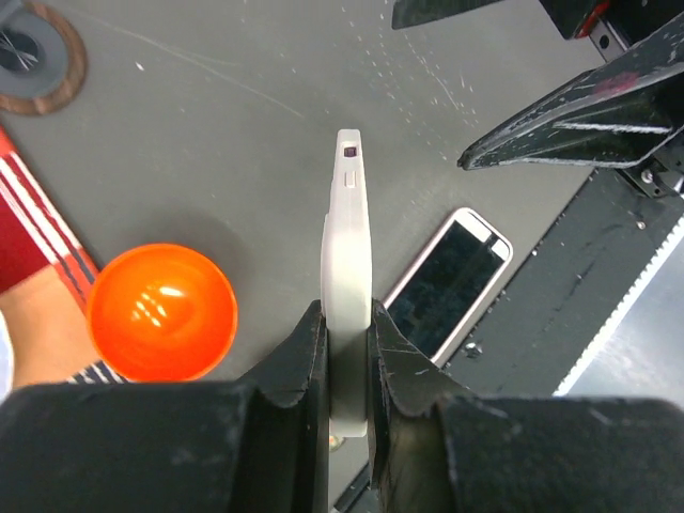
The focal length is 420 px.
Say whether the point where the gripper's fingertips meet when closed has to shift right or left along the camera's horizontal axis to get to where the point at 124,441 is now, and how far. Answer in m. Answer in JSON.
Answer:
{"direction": "left", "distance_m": 0.018}

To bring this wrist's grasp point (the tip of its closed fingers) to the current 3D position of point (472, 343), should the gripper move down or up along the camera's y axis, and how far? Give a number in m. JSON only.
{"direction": "down", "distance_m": 0.069}

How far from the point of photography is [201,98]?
0.377m

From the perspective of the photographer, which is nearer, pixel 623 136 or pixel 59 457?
pixel 59 457

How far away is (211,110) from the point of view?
37.9cm

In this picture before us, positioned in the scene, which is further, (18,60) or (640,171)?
(640,171)

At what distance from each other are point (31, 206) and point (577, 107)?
400mm

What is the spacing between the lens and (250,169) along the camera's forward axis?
1.269 feet

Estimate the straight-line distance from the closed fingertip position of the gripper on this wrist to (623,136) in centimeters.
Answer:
14.1

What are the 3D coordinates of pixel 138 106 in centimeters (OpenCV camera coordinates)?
(-18.7, -13.5, 36.9)

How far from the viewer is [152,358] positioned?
336 mm

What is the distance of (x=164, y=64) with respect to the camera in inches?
14.61

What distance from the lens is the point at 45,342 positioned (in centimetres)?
35.8

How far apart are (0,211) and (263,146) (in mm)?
227

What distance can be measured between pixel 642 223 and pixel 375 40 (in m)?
0.344

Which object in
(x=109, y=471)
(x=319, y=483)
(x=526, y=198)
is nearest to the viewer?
(x=109, y=471)

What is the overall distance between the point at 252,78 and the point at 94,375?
0.303 meters

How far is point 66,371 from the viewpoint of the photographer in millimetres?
362

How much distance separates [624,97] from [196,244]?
0.336 meters

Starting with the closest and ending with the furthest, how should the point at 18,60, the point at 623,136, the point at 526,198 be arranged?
the point at 623,136 < the point at 18,60 < the point at 526,198

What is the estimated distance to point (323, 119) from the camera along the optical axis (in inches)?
15.56

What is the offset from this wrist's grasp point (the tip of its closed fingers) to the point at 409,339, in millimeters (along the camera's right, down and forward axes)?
(60, 61, 259)

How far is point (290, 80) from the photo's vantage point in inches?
15.32

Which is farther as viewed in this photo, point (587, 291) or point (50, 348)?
point (587, 291)

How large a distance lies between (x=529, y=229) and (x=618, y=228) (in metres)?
0.103

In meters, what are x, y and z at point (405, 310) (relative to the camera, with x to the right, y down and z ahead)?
(0.056, 0.052, 0.406)

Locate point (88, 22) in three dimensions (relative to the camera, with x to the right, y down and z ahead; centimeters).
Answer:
(-22.6, -20.4, 36.0)
